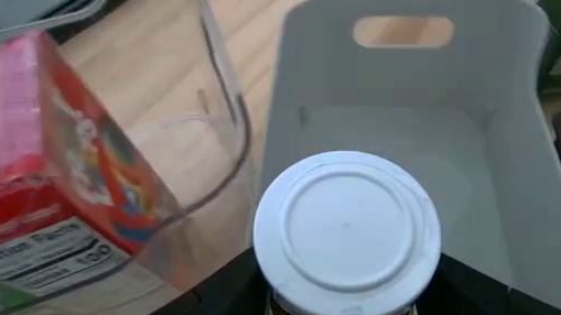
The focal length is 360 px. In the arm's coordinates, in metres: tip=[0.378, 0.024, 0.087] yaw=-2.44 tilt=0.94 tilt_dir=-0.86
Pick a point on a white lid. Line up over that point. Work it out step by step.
White lid: at (347, 224)
Where the gripper would land: (341, 263)
Gap right in the picture ≈ 0.000 m
Gap up in the picture ≈ -0.004 m
Picture right, in the arm's axes = (cos(yaw), sin(yaw)) = (cos(-2.44), sin(-2.44)) = (-0.764, -0.645)
Picture up, in the arm's axes = (-sin(yaw), cos(yaw)) = (0.645, -0.764)
Move = gap right * picture right + gap up * picture up = 0.000 * (-0.764, -0.645) + (-0.004) * (0.645, -0.764) = (-0.003, 0.003) m
New position = tip + move = (0.378, 0.024) + (-0.003, 0.003) = (0.375, 0.027) m
Distance to move = sqrt((-0.003)^2 + 0.003^2) = 0.004 m
Lined up before the move (within 0.02 m)? 0.004 < 0.02, so yes
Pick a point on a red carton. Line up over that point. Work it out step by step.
Red carton: at (64, 199)
Where the gripper would land: (341, 263)
Gap right in the picture ≈ -0.080 m
Gap up in the picture ≈ 0.011 m
Picture right, in the arm's axes = (cos(yaw), sin(yaw)) = (cos(-2.44), sin(-2.44)) = (-0.764, -0.645)
Picture up, in the arm's axes = (-sin(yaw), cos(yaw)) = (0.645, -0.764)
Move = gap right * picture right + gap up * picture up = -0.080 * (-0.764, -0.645) + 0.011 * (0.645, -0.764) = (0.068, 0.043) m
New position = tip + move = (0.378, 0.024) + (0.068, 0.043) = (0.446, 0.067) m
Distance to move = sqrt(0.068^2 + 0.043^2) = 0.080 m
Lined up before the move (within 0.02 m)? 0.080 >= 0.02, so no
